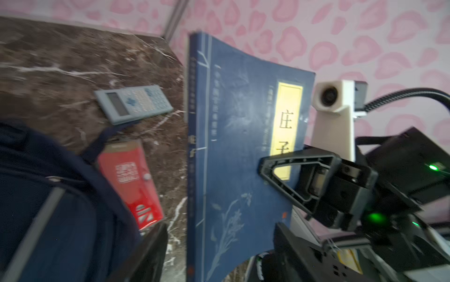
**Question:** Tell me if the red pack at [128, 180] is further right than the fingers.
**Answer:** no

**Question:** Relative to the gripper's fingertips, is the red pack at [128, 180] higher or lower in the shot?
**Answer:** higher

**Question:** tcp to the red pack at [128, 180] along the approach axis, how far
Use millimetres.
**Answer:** 174 mm

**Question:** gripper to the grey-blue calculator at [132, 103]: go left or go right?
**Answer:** left

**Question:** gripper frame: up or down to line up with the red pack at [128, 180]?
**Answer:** down

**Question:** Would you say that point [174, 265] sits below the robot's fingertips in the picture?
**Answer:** yes

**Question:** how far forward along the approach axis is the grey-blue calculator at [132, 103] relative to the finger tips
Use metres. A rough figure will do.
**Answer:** 0.31 m

